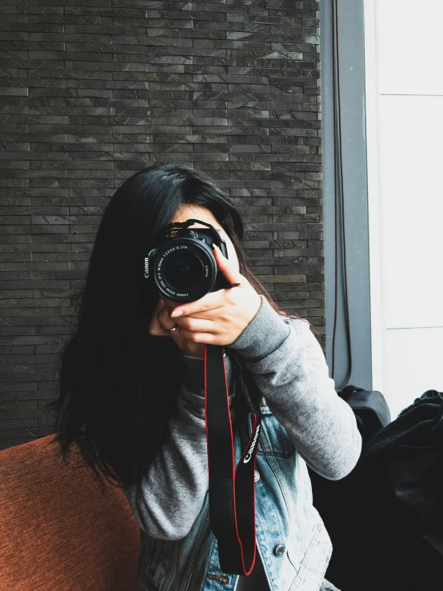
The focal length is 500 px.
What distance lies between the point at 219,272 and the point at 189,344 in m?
0.11

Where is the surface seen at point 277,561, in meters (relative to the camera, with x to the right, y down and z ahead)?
(0.07, 0.34, 0.63)

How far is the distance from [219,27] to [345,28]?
42 cm

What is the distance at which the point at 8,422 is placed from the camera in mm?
1368

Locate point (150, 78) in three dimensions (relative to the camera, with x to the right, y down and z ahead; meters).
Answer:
(-0.20, -0.60, 1.37)

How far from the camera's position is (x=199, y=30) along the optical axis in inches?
54.3

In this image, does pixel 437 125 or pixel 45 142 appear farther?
pixel 437 125

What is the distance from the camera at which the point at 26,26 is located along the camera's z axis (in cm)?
133

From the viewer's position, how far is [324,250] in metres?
1.51

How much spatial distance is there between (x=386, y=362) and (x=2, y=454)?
1272 mm

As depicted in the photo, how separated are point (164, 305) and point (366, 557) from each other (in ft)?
2.49

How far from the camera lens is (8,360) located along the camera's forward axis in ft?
4.47

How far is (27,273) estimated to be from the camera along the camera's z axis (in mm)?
1361

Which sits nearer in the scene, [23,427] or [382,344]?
[23,427]

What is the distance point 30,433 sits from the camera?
138 cm

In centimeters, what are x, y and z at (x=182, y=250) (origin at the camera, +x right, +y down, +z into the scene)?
(-4, -5, 57)

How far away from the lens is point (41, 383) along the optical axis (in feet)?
4.52

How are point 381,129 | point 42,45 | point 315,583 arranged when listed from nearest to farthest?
point 315,583
point 42,45
point 381,129

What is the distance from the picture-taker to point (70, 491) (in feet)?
2.54

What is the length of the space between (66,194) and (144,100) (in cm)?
34

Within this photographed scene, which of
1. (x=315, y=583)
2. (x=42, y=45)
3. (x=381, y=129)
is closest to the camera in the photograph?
(x=315, y=583)

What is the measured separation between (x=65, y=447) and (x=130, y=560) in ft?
0.83
